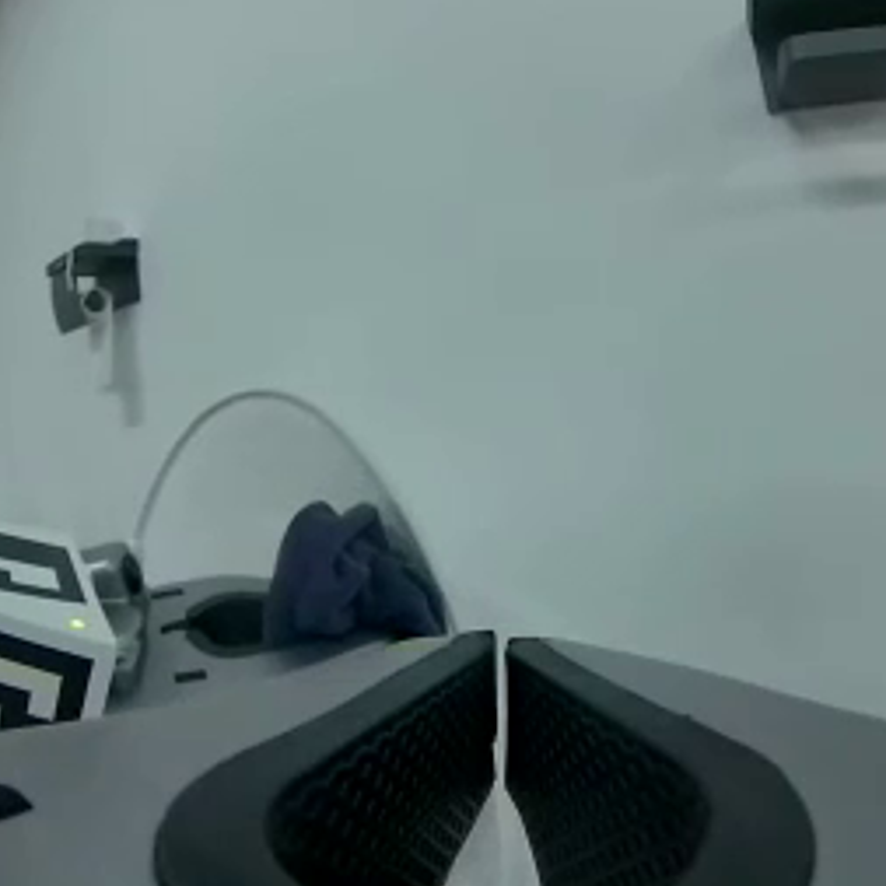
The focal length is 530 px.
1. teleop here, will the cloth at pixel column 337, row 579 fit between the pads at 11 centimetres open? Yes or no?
Yes
